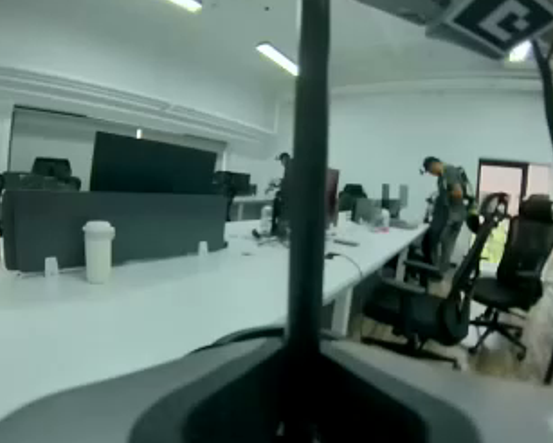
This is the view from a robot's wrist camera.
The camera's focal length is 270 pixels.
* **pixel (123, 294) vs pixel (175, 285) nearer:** Pixel (123, 294)
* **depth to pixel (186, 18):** 10.9 ft
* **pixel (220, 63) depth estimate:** 14.8 ft
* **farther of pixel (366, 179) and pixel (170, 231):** Pixel (366, 179)
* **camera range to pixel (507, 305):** 5.0 ft
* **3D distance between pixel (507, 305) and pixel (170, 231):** 7.2 ft
